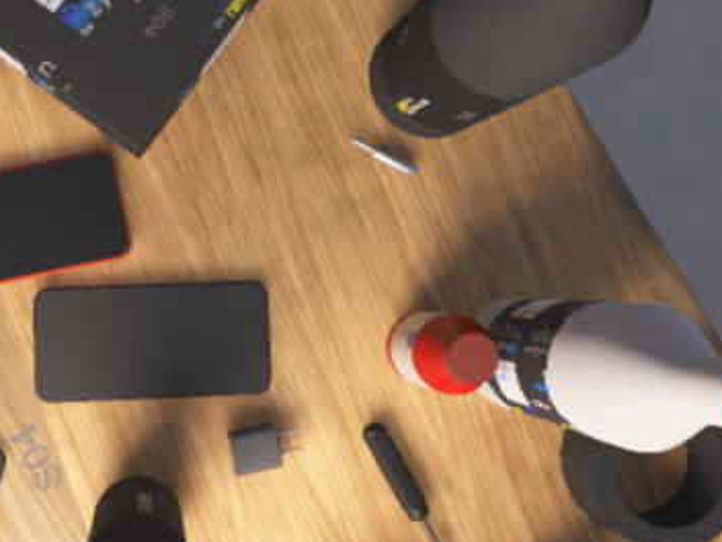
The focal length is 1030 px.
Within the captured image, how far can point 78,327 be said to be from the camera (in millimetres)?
670

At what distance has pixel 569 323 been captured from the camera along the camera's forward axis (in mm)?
585

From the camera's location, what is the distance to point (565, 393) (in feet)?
1.864

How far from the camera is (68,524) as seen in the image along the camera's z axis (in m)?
0.676

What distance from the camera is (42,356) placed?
0.665 m

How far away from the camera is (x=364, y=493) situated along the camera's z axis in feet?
2.357

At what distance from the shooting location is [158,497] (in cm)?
63.2

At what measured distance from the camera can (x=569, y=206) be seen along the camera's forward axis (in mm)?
752
